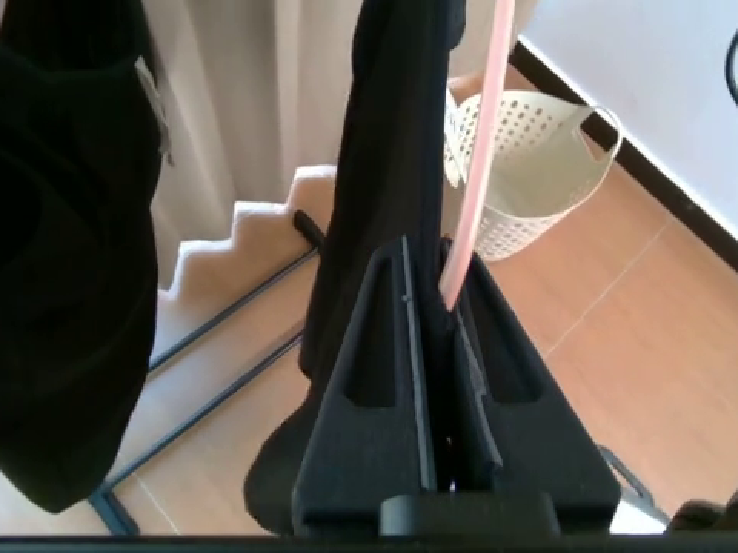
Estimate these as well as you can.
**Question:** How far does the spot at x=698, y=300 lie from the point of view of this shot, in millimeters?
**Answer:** 1492 mm

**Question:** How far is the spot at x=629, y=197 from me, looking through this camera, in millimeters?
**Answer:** 1609 mm

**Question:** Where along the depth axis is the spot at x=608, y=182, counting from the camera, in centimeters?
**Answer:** 162.4 cm

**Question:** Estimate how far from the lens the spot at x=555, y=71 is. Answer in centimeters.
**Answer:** 167.3 cm

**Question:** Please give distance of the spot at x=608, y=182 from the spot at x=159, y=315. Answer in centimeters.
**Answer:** 141.8 cm

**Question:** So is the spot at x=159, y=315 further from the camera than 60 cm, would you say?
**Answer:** yes

